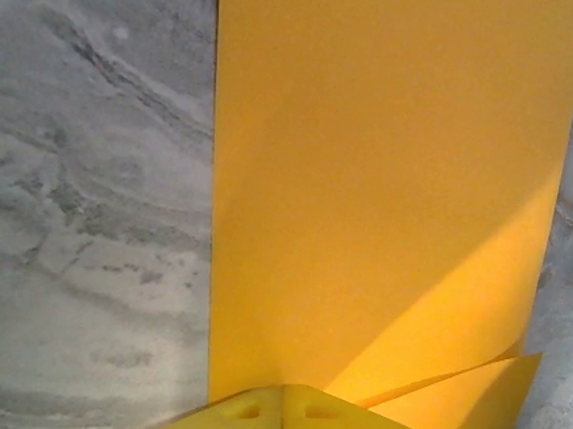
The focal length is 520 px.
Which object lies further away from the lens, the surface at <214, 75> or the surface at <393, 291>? The surface at <393, 291>
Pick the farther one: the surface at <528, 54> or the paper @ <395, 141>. The surface at <528, 54>
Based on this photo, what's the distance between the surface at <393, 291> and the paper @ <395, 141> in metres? About 0.031 metres
